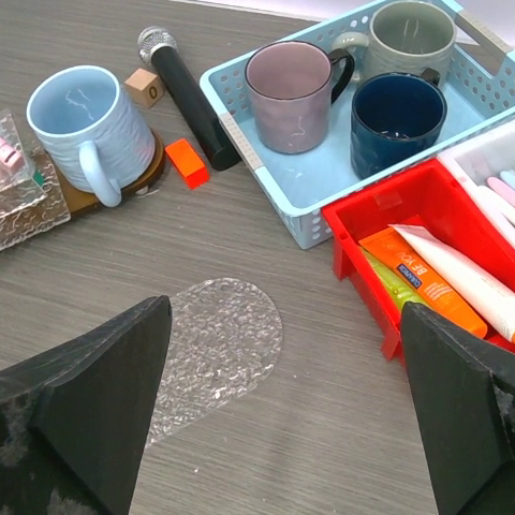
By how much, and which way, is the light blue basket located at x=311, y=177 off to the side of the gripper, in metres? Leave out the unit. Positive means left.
-0.025
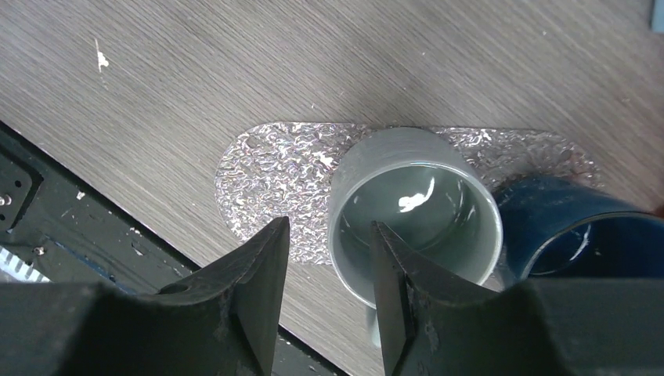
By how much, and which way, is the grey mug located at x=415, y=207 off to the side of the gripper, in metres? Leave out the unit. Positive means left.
-0.064
